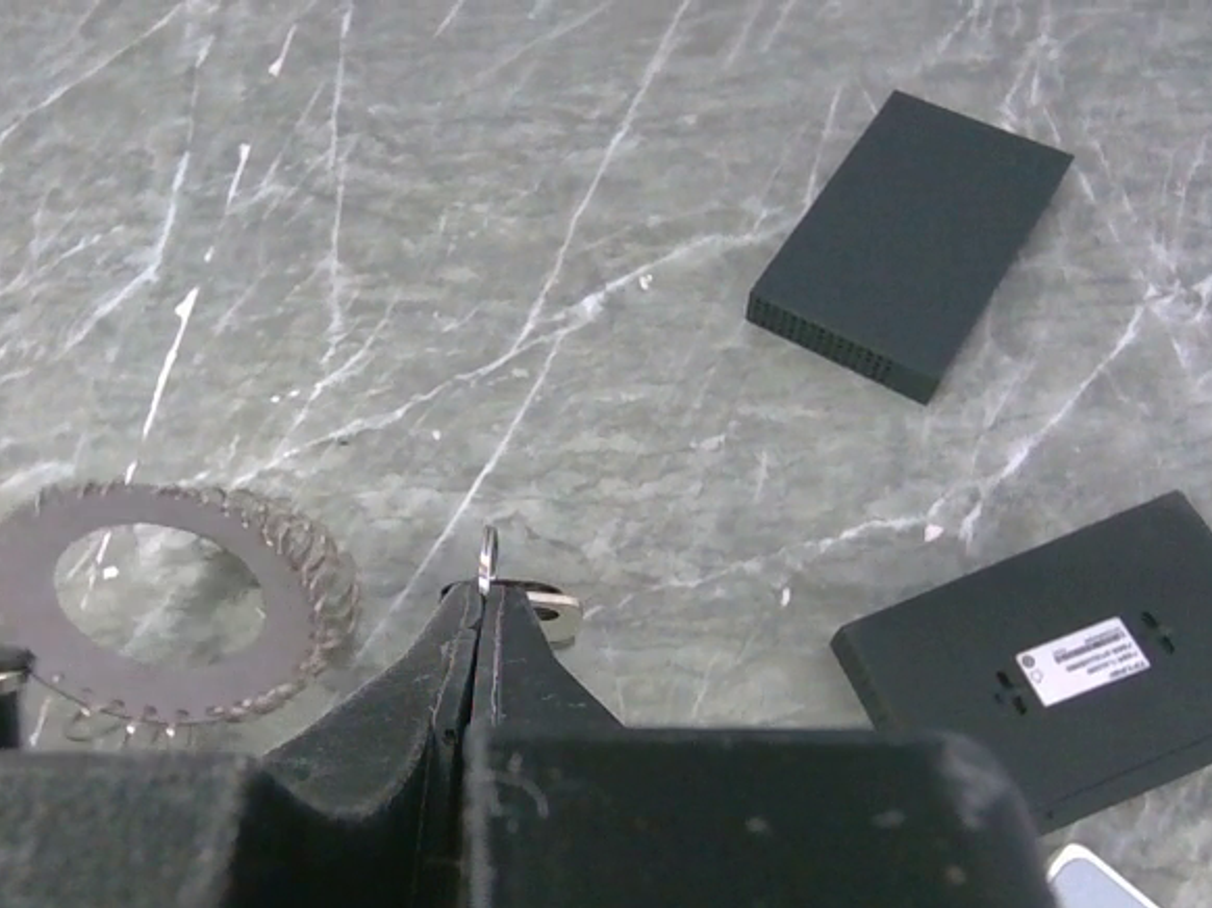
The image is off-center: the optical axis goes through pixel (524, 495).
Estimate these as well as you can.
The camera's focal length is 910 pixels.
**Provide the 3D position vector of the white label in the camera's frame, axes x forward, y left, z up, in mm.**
(357, -227, -64)

